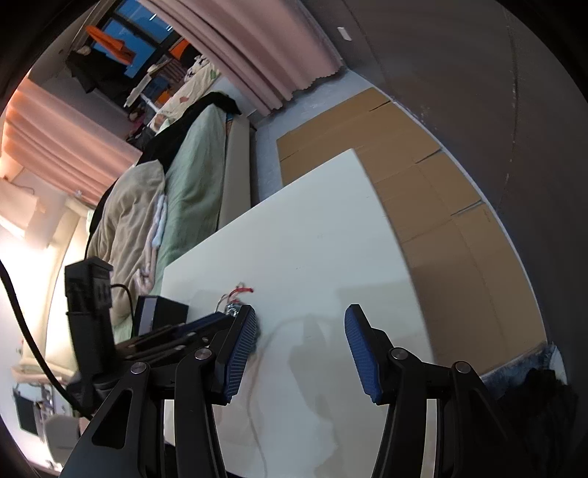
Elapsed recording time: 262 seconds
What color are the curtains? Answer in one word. Pink
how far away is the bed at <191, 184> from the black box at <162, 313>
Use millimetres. 513
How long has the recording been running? The recording has been running for 262 seconds.
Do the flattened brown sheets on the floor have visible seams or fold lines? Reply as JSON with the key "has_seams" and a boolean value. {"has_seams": true}
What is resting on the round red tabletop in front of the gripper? The tabletop in front of the gripper is white with straight edges, not round and red.
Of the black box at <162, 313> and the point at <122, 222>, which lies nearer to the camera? black box at <162, 313>
